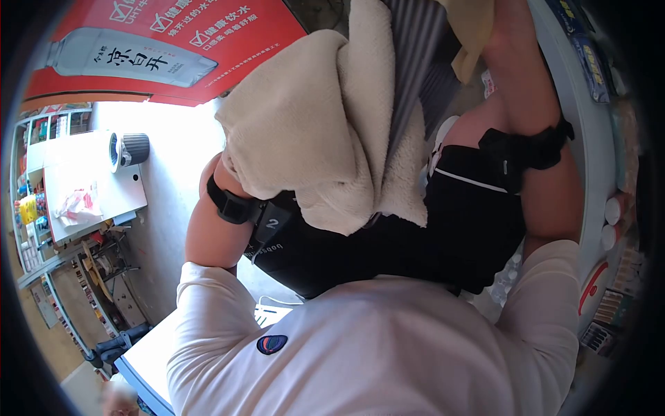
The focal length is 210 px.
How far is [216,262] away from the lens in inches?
10.36

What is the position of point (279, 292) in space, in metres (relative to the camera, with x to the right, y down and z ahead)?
(-0.258, 0.451, 0.999)

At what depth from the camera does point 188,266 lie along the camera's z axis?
0.245m

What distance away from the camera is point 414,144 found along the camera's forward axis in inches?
4.89

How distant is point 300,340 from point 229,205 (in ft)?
0.546

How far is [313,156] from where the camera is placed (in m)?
0.101

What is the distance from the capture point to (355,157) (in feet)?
0.393

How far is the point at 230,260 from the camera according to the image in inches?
11.05

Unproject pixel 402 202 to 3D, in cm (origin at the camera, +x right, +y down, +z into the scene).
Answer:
(5.2, -0.1, 14.8)

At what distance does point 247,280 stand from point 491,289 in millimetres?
1124

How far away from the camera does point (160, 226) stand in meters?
1.088

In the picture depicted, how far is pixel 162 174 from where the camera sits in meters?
0.977

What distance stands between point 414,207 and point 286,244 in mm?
224

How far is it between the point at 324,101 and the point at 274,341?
23.5 cm

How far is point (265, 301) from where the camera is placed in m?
0.948

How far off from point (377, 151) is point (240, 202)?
0.164 metres

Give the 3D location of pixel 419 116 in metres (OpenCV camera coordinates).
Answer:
(0.059, -0.057, 0.121)
